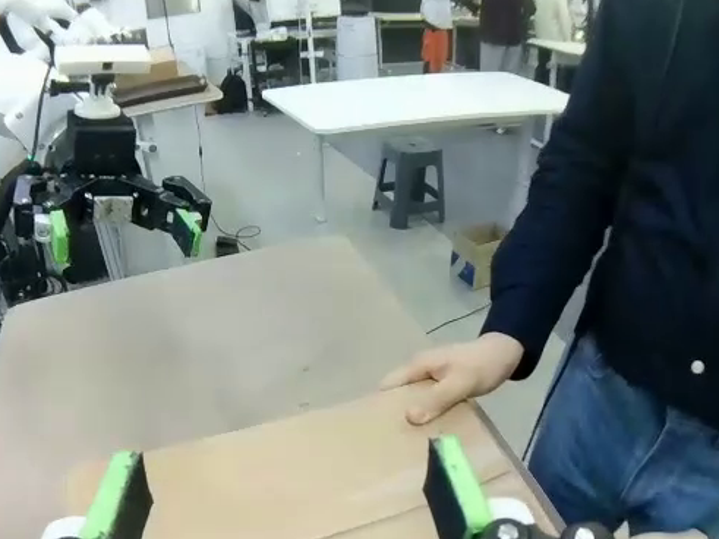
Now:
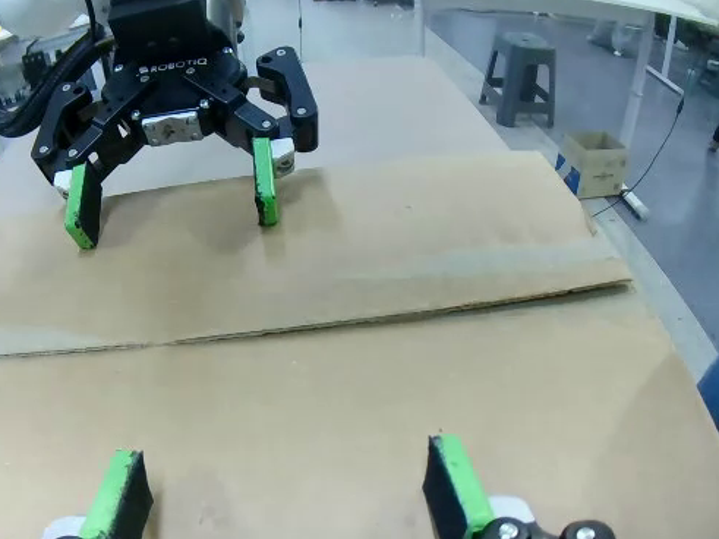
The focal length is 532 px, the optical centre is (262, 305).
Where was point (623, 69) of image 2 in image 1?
[507, 148]
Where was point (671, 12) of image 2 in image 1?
[547, 111]
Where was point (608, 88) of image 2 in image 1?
[492, 171]
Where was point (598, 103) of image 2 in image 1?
[483, 189]
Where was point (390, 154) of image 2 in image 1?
[330, 345]
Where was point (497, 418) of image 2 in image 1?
out of view
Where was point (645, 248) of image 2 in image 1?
hidden
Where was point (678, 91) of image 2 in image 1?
hidden
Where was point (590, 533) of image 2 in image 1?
on the gripper
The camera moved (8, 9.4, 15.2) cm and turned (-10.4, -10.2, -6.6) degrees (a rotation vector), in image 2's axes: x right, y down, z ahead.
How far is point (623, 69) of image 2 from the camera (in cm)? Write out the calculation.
Same point in image 1: (507, 148)
Lens distortion: too large to triangulate
Depth by eye ≈ 274.5 cm
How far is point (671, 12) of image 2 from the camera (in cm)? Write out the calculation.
Same point in image 1: (547, 111)
Lens distortion: too large to triangulate
Depth by eye ≈ 108.9 cm
